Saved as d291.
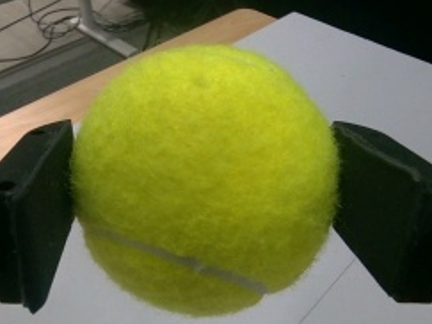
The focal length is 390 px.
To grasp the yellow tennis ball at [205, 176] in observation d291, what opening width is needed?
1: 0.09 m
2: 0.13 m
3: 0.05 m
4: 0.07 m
4: 0.07 m
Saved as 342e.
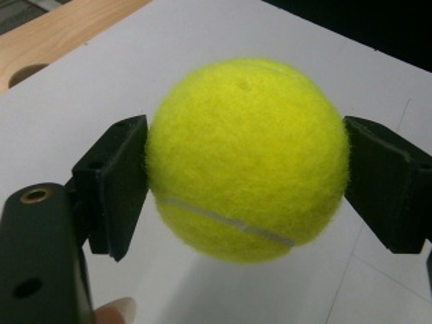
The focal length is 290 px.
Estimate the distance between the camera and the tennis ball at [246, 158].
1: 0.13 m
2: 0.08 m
2: 0.08 m
